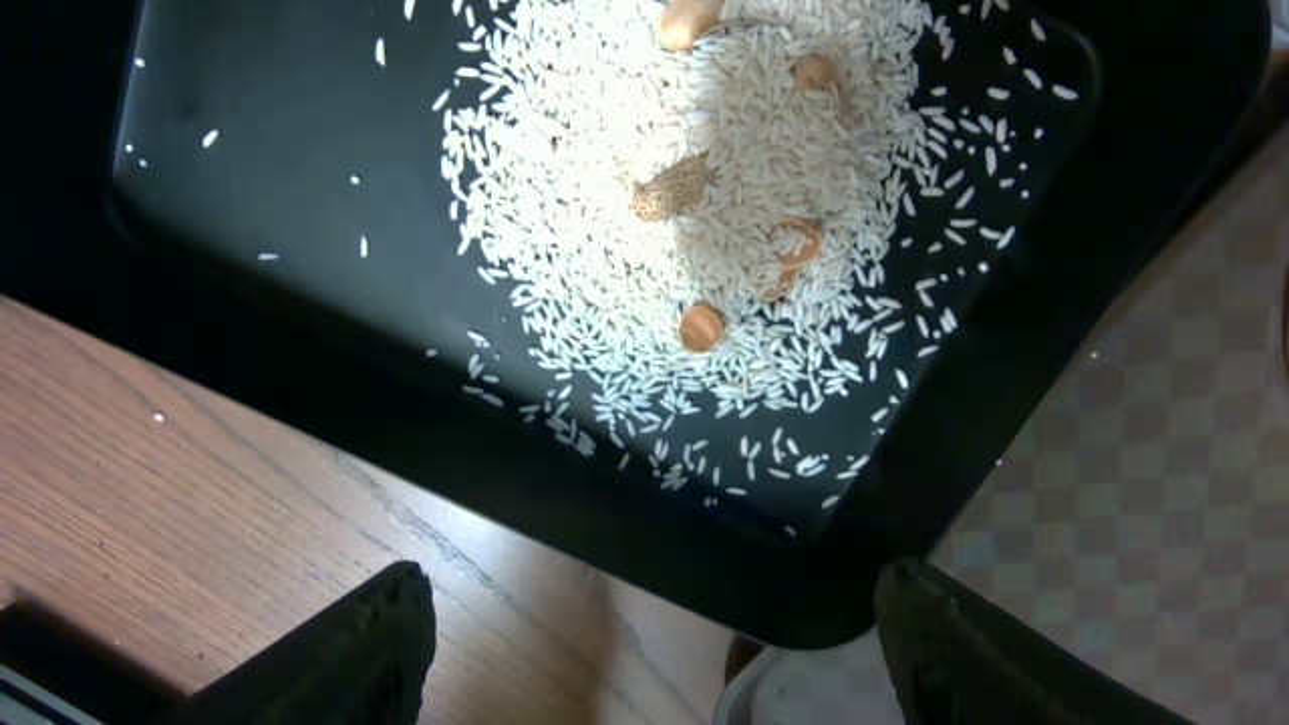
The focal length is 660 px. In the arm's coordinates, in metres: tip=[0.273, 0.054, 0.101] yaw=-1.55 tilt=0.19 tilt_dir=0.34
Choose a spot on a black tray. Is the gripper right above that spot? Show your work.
Black tray: pixel (303, 240)
Where the gripper would land: (669, 379)
Gap right in the image: about -0.112 m
Gap up in the image: about 0.040 m
Image right, in the arm's axes = (cos(yaw), sin(yaw)) = (cos(-1.55), sin(-1.55)) = (0.021, -1.000)
Image up, in the arm's axes = (-sin(yaw), cos(yaw)) = (1.000, 0.021)
Move = gap right * image right + gap up * image up = -0.112 * (0.021, -1.000) + 0.040 * (1.000, 0.021) = (0.038, 0.113) m
New position = tip + move = (0.273, 0.054) + (0.038, 0.113) = (0.311, 0.167) m
Length of the move = sqrt(0.038^2 + 0.113^2) = 0.119 m
Lined up (within 0.02 m)? 0.119 >= 0.02, so no
